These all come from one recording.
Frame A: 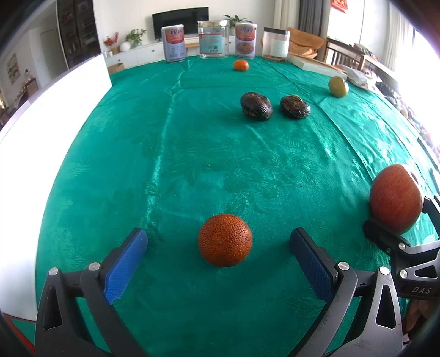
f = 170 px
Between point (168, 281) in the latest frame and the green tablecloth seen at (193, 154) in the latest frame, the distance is 11cm.
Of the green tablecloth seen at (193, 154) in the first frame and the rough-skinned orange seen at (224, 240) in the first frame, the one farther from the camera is the green tablecloth.
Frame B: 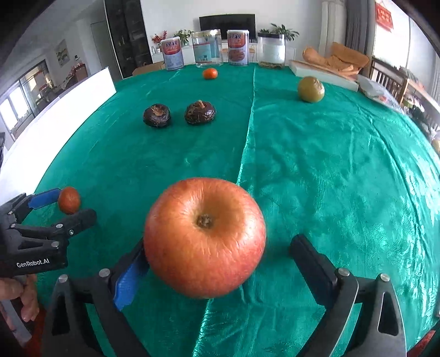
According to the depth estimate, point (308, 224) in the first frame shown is 11cm from the camera.
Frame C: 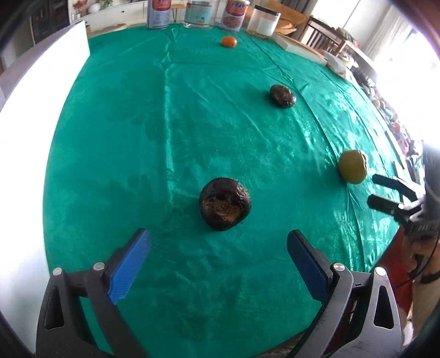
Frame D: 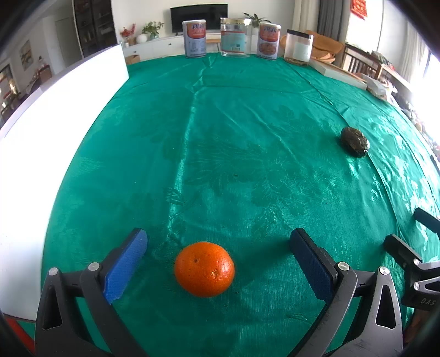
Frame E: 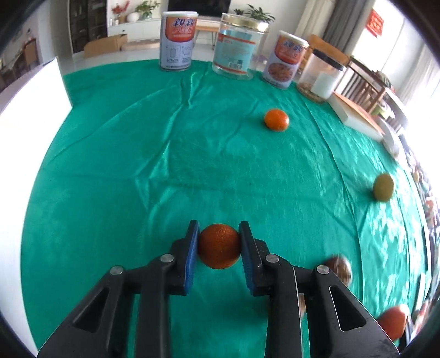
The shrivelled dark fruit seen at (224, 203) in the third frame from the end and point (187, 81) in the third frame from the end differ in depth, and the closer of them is the shrivelled dark fruit seen at (224, 203) in the third frame from the end.
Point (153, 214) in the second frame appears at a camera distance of 7cm.
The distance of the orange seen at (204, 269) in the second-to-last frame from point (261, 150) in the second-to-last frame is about 12cm.
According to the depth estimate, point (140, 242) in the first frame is 10cm from the camera.
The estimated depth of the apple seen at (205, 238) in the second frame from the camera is 7cm.
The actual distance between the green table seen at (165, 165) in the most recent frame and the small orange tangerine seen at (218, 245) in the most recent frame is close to 9cm.
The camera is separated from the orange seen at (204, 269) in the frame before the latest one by 8cm.
